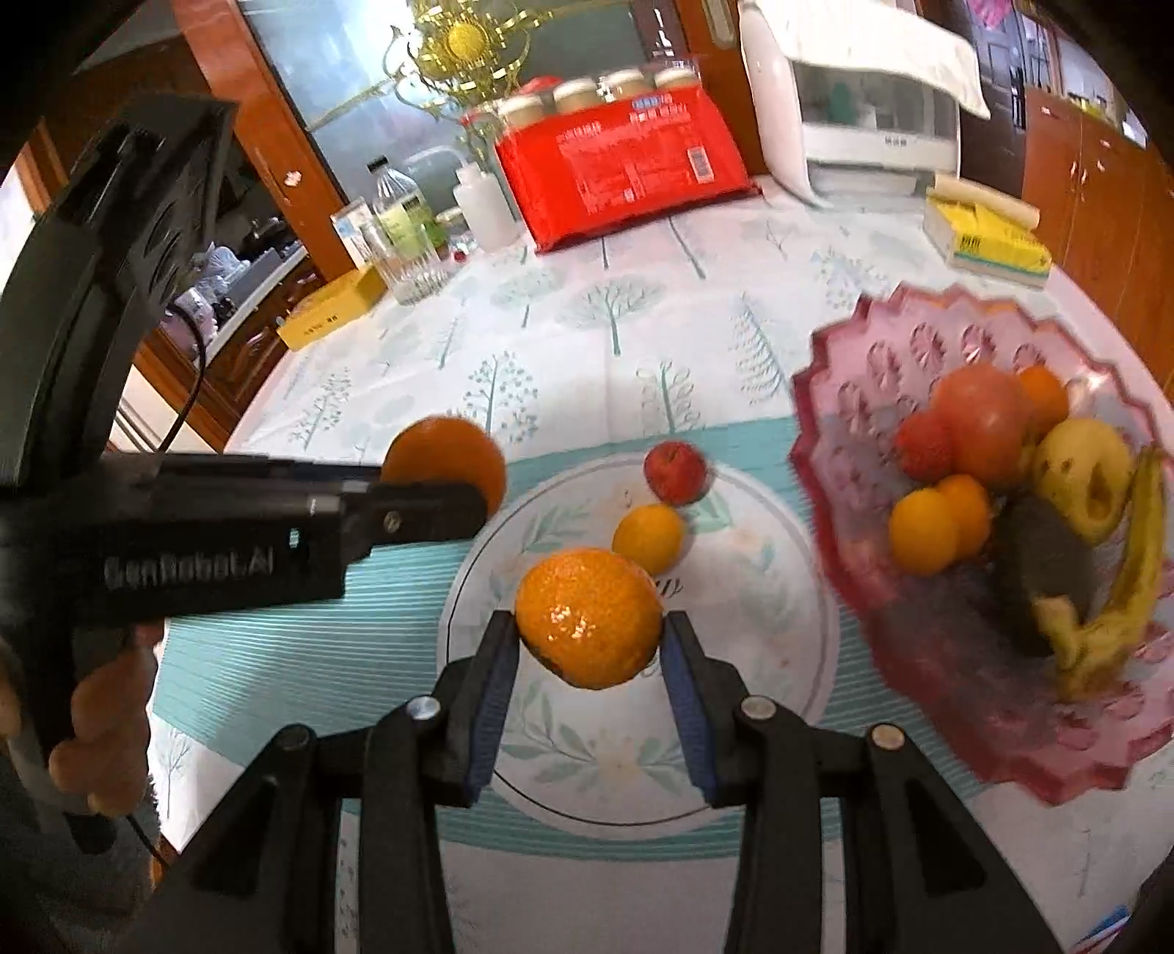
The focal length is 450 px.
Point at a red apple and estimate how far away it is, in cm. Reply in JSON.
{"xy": [674, 468], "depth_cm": 22.1}
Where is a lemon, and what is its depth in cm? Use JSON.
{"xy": [650, 534], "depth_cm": 20.7}
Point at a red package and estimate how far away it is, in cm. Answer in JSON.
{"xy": [596, 170], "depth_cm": 40.1}
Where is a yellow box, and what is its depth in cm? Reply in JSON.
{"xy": [356, 293], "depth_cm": 53.1}
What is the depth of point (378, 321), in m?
0.52
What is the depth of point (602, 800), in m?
0.17
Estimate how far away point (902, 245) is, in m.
0.33
